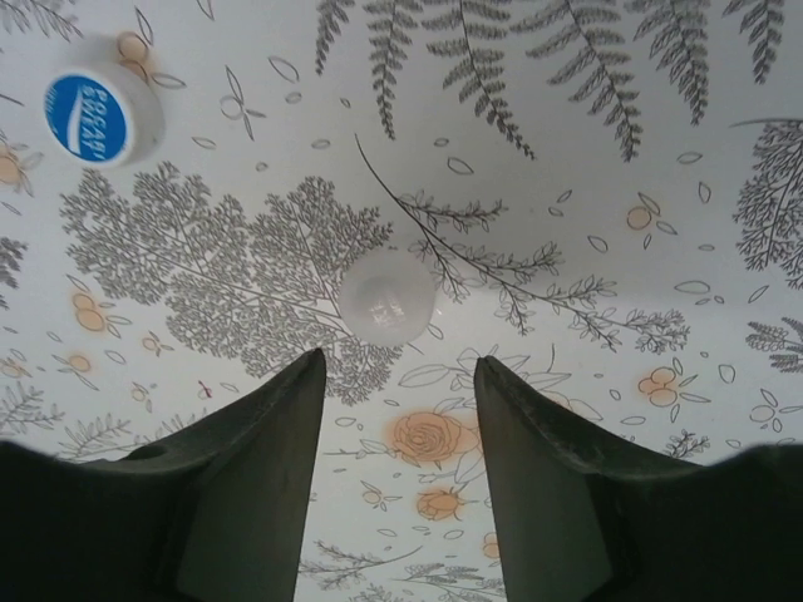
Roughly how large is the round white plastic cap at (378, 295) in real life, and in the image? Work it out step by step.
True span: about 3.3 cm
Edges: (341, 286), (432, 309)
Apparent span = sqrt((432 - 341)^2 + (309 - 286)^2) = 94 px
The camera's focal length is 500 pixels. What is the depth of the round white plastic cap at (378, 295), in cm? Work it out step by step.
Depth = focal length * true span / apparent span = 500 * 3.3 / 94 = 17.6 cm
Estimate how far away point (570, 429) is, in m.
0.088
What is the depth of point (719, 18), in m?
0.129
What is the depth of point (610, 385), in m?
0.183
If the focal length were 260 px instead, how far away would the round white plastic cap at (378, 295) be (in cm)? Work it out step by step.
Depth = focal length * true span / apparent span = 260 * 3.3 / 94 = 9.1 cm
